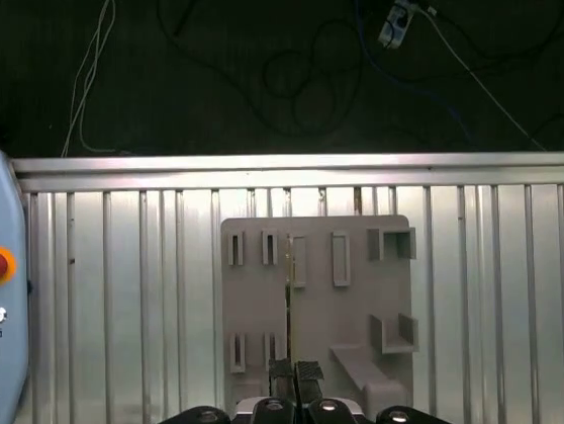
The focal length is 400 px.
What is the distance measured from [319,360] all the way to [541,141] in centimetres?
129.4

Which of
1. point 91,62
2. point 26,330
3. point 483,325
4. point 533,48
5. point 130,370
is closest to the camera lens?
point 26,330

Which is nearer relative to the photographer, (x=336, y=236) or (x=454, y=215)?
(x=336, y=236)

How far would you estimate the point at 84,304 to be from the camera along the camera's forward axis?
425 mm

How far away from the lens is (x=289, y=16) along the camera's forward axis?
132.0 centimetres

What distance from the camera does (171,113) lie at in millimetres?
1271

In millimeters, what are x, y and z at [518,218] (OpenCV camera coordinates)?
(271, 7, 467)

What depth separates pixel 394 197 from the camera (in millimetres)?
460

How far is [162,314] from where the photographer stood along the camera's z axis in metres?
0.43

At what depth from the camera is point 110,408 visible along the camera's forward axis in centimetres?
42.1

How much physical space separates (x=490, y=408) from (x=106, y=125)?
48.54 inches

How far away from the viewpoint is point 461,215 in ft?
1.53

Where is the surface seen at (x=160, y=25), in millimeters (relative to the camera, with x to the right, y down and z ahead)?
(-394, -602, 1293)

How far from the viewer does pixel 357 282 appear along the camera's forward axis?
44.0 cm

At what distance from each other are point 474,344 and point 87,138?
1.21 meters

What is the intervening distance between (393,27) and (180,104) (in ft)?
2.42

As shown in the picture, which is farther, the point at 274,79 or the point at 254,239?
the point at 274,79

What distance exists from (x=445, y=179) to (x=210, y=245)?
0.28 m

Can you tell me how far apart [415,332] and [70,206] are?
0.39m

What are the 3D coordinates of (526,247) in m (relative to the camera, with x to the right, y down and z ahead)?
(0.280, 0.041, 0.465)

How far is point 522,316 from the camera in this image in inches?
18.06

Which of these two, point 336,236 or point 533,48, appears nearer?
point 336,236

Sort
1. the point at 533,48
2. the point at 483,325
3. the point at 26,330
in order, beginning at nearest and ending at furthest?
the point at 26,330, the point at 483,325, the point at 533,48
